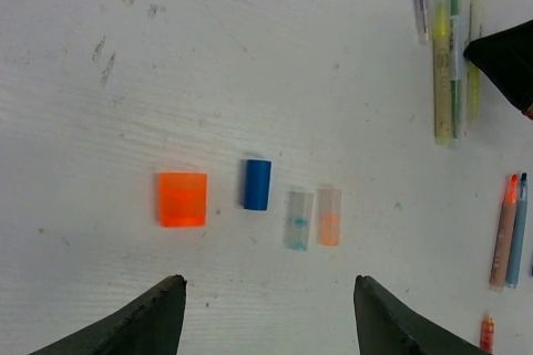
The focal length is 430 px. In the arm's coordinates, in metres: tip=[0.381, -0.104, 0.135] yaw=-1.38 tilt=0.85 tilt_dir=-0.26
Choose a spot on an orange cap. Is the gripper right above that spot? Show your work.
Orange cap: pixel (183, 189)
Spot straight below the gripper: (190, 233)
Gap right in the image ≈ -0.006 m
Gap up in the image ≈ 0.028 m
Image right, in the arm's axes = (cos(yaw), sin(yaw)) = (cos(-1.38), sin(-1.38)) = (0.190, -0.982)
Image up, in the arm's axes = (-sin(yaw), cos(yaw)) = (0.982, 0.190)
Move = gap right × image right + gap up × image up = -0.006 × (0.190, -0.982) + 0.028 × (0.982, 0.190) = (0.026, 0.011) m
Target = tip + move = (0.381, -0.104) + (0.026, 0.011) = (0.407, -0.093) m
Distance to move = √(0.026² + 0.011²) = 0.028 m
Lined up (within 0.02 m)? 0.028 ≥ 0.02, so no
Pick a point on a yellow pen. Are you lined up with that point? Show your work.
Yellow pen: pixel (441, 16)
Spot straight below the gripper: (190, 233)
Gap right in the image ≈ 0.192 m
Gap up in the image ≈ 0.157 m
Image right, in the arm's axes = (cos(yaw), sin(yaw)) = (cos(-1.38), sin(-1.38)) = (0.190, -0.982)
Image up, in the arm's axes = (-sin(yaw), cos(yaw)) = (0.982, 0.190)
Move = gap right × image right + gap up × image up = 0.192 × (0.190, -0.982) + 0.157 × (0.982, 0.190) = (0.191, -0.159) m
Target = tip + move = (0.381, -0.104) + (0.191, -0.159) = (0.572, -0.263) m
Distance to move = √(0.191² + (-0.159)²) = 0.249 m
Lined up (within 0.02 m)? 0.249 ≥ 0.02, so no
